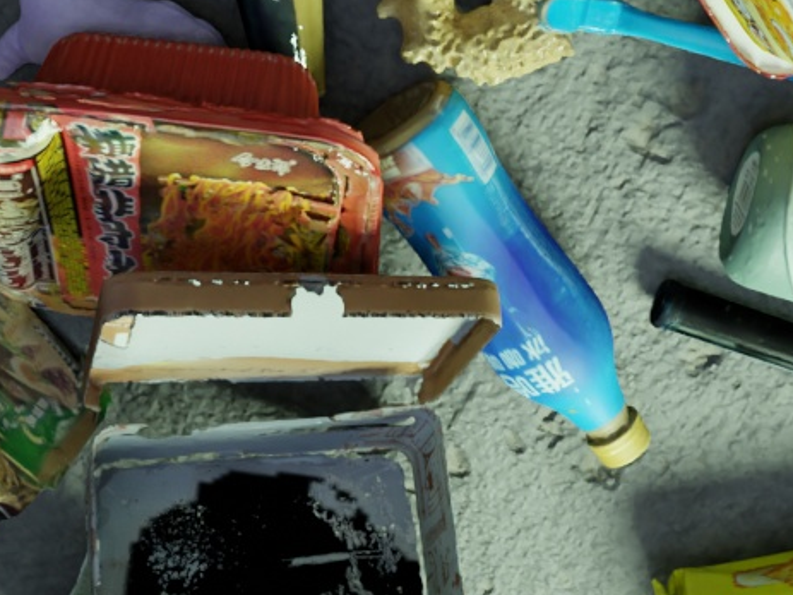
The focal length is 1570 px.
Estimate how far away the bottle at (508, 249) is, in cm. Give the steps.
Endpoints: (389, 100), (632, 463)
True size ≈ 21.5 cm
Apparent size = √((632 − 389)² + (463 − 100)²) = 437 px
Distance = focal length × true size ÷ apparent size = 1570 × 21.5 ÷ 437 = 77.2 cm
